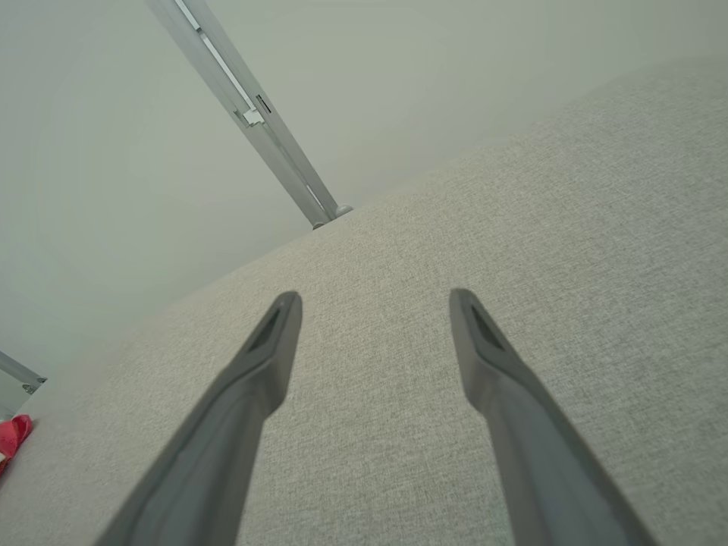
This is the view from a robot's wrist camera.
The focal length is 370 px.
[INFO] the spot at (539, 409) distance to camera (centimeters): 7
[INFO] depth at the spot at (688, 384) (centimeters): 15
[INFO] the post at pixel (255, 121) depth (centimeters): 69
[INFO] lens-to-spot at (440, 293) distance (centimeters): 26
